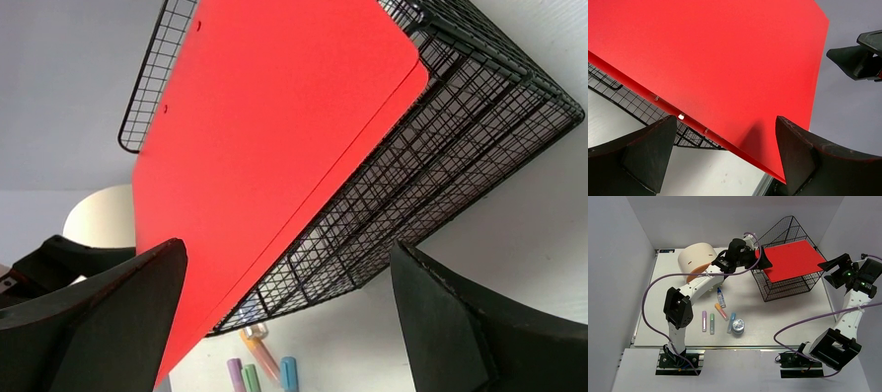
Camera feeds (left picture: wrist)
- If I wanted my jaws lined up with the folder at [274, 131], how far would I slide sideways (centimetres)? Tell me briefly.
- 0.9 centimeters to the left, more or less.
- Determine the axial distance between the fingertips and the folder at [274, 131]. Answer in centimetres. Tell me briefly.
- 7.2 centimeters ahead.
